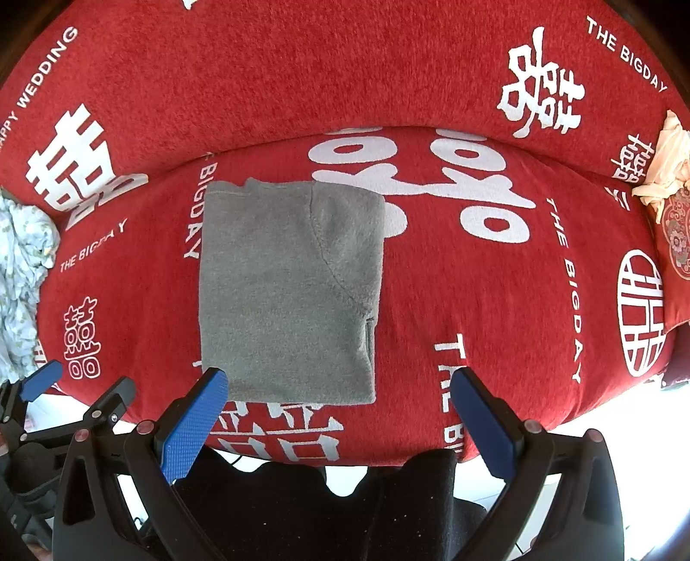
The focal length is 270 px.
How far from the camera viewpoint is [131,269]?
0.368 meters

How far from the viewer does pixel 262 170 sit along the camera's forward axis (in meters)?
0.374

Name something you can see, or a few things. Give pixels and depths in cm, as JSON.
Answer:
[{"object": "folded garment", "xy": [289, 294], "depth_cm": 28.2}, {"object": "sofa", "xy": [431, 302], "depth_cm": 30.7}]

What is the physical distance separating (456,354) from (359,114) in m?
0.348

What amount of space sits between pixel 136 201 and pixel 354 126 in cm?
44.4

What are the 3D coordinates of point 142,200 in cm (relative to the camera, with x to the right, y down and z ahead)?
(-38.8, -18.1, 39.5)

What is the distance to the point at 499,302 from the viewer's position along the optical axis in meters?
0.301

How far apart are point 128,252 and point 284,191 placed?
0.328 m

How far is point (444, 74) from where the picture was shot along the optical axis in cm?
22.9

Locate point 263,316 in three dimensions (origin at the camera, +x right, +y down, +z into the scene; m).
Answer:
(-0.082, 0.026, 0.278)

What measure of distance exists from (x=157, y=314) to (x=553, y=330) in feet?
1.966

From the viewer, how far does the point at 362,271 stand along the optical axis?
0.285m

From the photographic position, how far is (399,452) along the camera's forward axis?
30.3 cm

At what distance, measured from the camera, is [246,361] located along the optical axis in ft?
0.894

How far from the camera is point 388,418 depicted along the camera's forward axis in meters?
0.298
